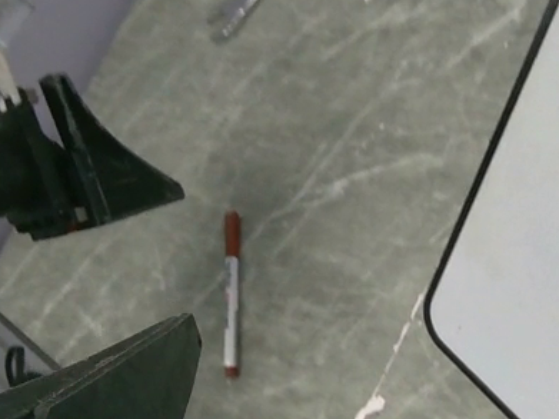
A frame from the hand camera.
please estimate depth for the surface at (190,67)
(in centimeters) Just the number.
67.7
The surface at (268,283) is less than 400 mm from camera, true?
nope
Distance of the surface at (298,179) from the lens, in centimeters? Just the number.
54.0
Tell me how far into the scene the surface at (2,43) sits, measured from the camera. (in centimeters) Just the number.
43.1
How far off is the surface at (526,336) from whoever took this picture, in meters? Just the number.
0.327
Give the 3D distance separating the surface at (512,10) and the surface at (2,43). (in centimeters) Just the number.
35.5
